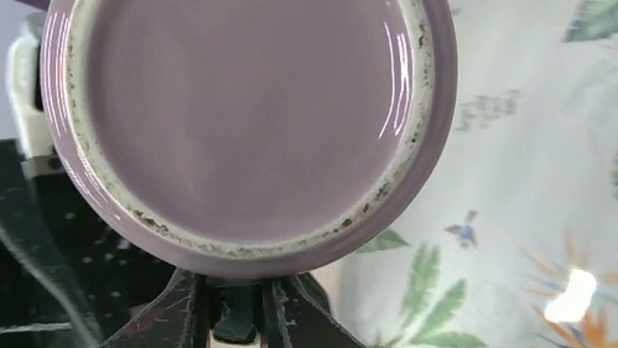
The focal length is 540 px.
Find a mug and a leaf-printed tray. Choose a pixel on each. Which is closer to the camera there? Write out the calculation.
Mug: at (250, 45), depth ≈ 10.2 cm
Leaf-printed tray: at (552, 261), depth ≈ 36.6 cm
Comparison: 10.2 < 36.6
Closer: mug
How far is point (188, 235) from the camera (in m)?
0.104
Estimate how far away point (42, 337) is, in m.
0.213
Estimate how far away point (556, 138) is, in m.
0.389
